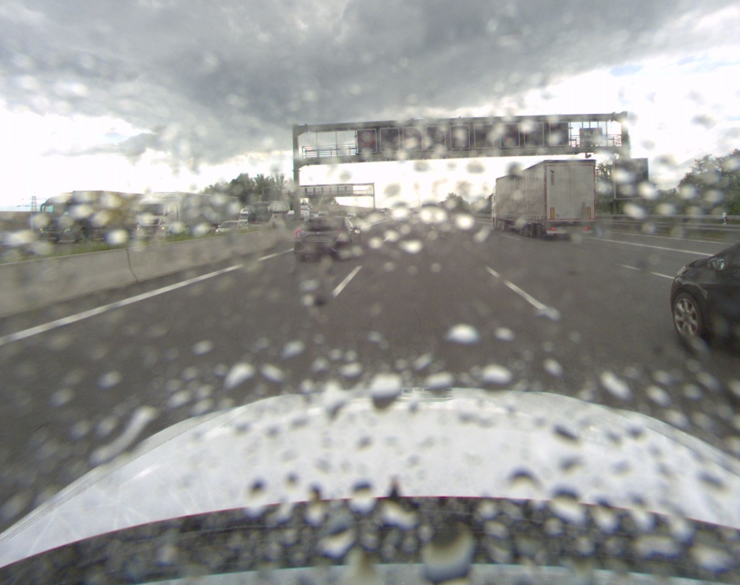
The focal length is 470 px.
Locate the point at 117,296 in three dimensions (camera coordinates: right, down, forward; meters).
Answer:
(-4.80, 0.01, 9.69)

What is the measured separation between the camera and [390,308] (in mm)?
7675

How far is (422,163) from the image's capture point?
115ft

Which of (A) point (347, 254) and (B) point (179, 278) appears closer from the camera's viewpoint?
(B) point (179, 278)

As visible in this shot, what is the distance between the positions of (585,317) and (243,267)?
10136 millimetres

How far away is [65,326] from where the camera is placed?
7337 millimetres

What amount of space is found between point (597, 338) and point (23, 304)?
8692 millimetres

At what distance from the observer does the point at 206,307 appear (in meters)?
8.26

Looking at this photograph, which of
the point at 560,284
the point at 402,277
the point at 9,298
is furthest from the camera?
the point at 402,277

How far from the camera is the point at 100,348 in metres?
5.96

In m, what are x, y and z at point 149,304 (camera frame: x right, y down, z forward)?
(-3.80, 0.16, 8.76)

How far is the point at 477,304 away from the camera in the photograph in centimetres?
780

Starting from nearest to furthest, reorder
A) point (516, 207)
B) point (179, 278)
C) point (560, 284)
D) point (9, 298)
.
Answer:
point (9, 298) → point (560, 284) → point (179, 278) → point (516, 207)

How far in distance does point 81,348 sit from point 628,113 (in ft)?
124

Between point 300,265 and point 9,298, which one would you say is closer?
point 9,298

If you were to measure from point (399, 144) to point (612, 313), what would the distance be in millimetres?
30045

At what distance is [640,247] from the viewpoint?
1799 cm

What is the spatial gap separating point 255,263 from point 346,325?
925cm

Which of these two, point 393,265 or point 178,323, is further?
point 393,265

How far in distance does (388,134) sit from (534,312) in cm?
3017

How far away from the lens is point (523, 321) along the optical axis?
656 cm

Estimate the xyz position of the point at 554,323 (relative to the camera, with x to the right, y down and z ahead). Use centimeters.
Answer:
(251, 41, 643)

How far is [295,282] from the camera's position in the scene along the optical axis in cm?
1100
